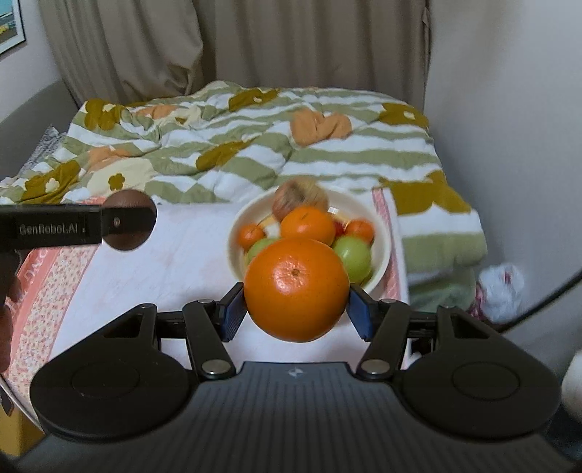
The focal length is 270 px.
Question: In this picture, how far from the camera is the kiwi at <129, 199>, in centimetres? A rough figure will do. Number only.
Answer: 18

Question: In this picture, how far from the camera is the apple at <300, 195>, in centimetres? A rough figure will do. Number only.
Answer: 33

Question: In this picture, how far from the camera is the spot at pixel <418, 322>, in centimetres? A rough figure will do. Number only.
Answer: 8

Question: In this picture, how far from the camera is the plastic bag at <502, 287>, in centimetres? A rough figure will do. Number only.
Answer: 54

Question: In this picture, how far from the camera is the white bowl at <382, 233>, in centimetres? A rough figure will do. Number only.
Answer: 32

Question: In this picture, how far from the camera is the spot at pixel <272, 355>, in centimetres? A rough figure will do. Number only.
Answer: 26

